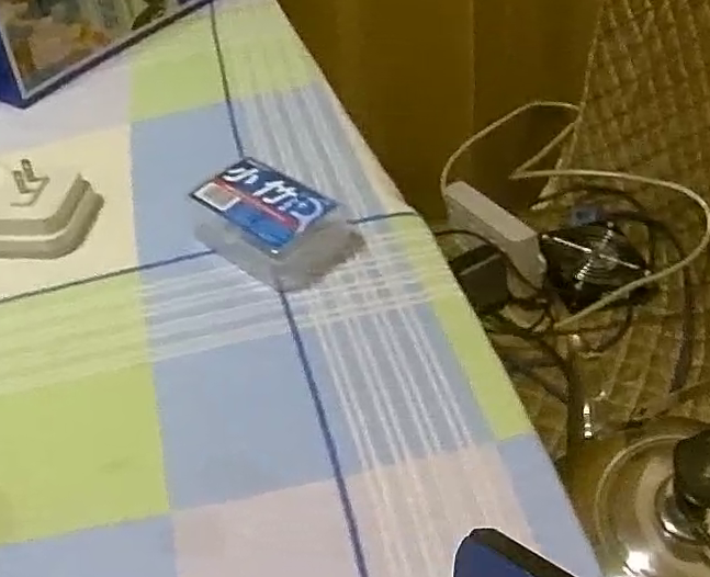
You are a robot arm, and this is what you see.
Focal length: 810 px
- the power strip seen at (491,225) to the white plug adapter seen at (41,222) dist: 51.9 centimeters
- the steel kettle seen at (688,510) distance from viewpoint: 48.3 centimeters
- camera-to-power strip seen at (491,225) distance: 86.7 centimeters
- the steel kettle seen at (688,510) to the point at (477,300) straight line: 42.2 centimeters
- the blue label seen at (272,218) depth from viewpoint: 44.9 centimeters
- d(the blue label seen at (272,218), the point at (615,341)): 53.8 centimeters
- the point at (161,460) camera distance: 36.7 centimeters
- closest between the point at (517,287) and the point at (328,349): the point at (328,349)
